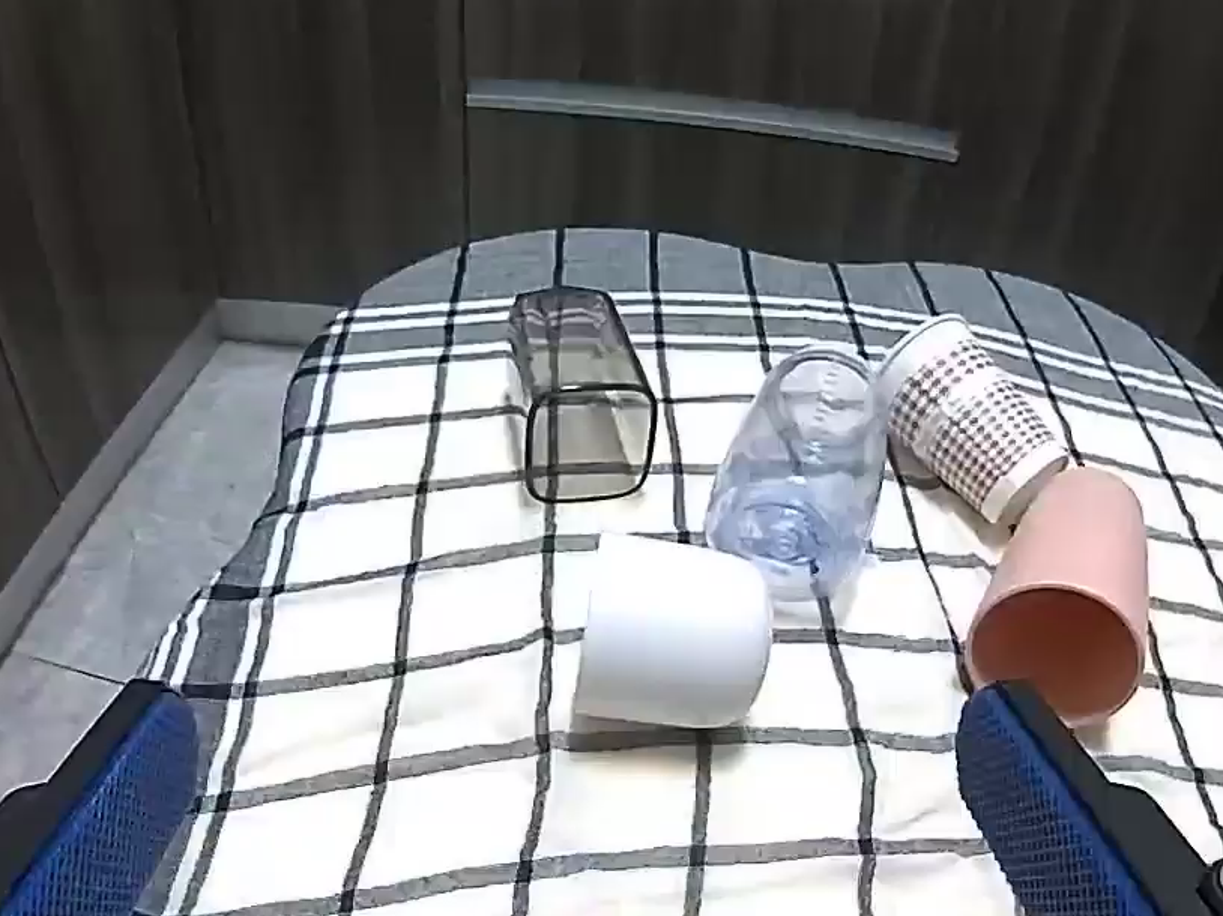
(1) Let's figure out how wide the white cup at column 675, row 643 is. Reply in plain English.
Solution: Best guess: 6.3 centimeters.
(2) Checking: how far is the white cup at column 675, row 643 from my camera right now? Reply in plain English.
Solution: Looks like 30.0 centimeters.
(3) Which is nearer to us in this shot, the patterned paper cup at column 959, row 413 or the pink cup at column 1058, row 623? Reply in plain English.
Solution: The pink cup is closer to the camera.
